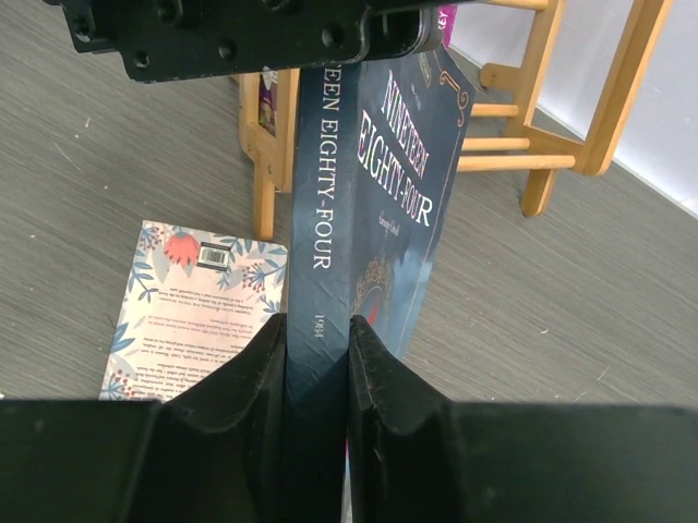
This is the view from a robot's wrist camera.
Hey, which is nearer the camera, point (484, 185) or point (15, 175)? -> point (15, 175)
What depth does the camera see point (320, 503) at in millimetres? Digits only. -> 108
Tell which is farther away: point (651, 162) or point (223, 317). -> point (651, 162)
Which is nearer to us in this shot, point (446, 319) or point (633, 227)? -> point (446, 319)
Estimate the true distance between point (320, 503) and point (446, 319). (in millimetres) Digits only. -> 417
